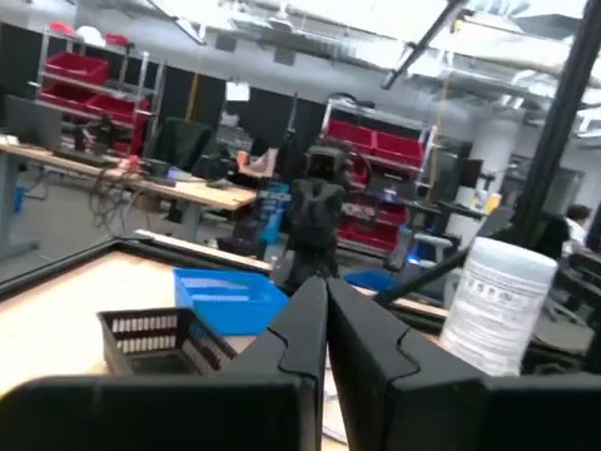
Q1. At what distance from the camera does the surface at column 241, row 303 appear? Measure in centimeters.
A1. About 54.3 cm from the camera.

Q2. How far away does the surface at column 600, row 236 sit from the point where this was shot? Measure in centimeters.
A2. Maybe 401.3 cm.

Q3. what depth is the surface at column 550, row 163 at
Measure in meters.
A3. 0.637 m from the camera.

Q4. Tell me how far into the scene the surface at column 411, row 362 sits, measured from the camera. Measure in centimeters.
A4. 6.3 cm, roughly.

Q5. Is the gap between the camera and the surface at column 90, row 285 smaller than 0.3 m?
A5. No

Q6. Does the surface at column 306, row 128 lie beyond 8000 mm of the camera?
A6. No

